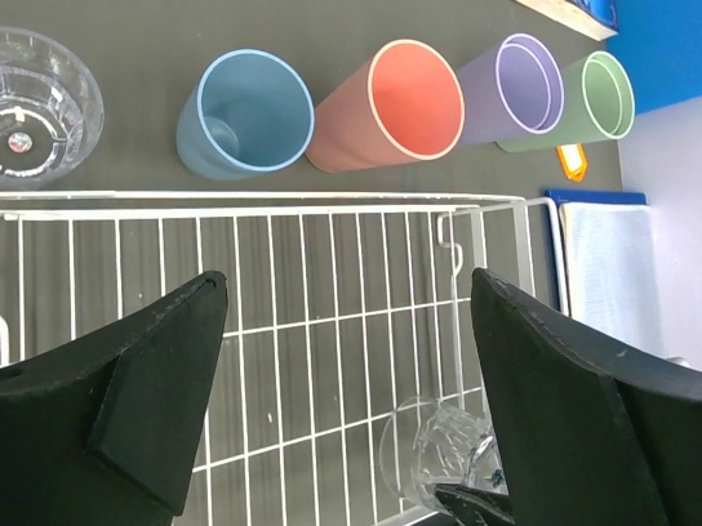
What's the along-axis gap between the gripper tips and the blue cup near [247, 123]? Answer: Still 225 mm.
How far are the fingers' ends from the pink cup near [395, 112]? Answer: Around 296 mm to the pink cup near [395, 112].
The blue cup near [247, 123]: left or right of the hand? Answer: Left, as far as I can tell.
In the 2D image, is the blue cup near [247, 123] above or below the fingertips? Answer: The blue cup near [247, 123] appears above the fingertips in the 2D image.
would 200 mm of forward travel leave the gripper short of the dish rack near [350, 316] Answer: no
